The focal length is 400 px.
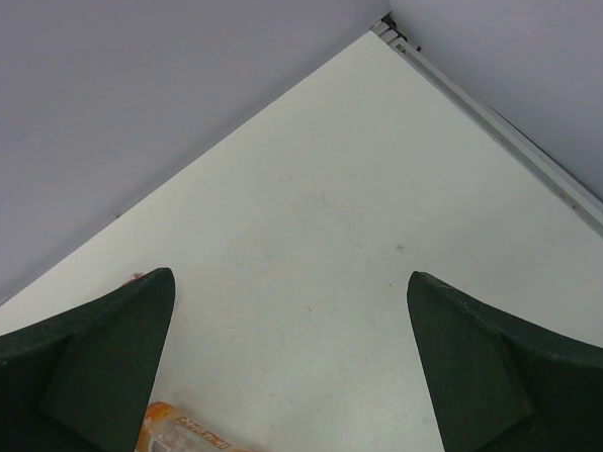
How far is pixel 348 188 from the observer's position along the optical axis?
0.584 m

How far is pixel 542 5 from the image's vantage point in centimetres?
37.9

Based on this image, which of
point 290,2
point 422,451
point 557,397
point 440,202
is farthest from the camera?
point 290,2

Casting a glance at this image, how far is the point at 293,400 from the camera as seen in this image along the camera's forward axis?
489 millimetres

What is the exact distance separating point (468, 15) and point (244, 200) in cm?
41.0

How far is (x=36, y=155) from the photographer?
642 mm

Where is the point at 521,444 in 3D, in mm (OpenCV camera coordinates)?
(41, 41, 74)

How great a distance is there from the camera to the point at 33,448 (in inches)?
2.82

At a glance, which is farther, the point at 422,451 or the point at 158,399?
the point at 158,399

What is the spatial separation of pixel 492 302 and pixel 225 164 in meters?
0.484

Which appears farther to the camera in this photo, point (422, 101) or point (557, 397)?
point (422, 101)

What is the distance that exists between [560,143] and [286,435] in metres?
0.485

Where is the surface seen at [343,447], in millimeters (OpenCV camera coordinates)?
(47, 250, 444)

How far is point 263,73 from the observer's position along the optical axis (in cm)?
70.5

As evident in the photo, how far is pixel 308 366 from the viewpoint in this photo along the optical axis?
49.9 centimetres

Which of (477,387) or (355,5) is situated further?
(355,5)

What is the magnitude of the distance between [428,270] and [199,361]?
342 millimetres

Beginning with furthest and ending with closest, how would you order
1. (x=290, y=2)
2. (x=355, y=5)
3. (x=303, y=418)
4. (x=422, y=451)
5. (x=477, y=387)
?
(x=355, y=5) > (x=290, y=2) > (x=303, y=418) > (x=422, y=451) > (x=477, y=387)

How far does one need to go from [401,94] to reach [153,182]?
490mm

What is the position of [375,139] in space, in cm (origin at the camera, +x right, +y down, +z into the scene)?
(11.2, -13.1, 60.1)

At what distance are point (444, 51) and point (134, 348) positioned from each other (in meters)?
0.645

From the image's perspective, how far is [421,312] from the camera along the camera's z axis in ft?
0.436

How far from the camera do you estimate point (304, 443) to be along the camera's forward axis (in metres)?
0.463
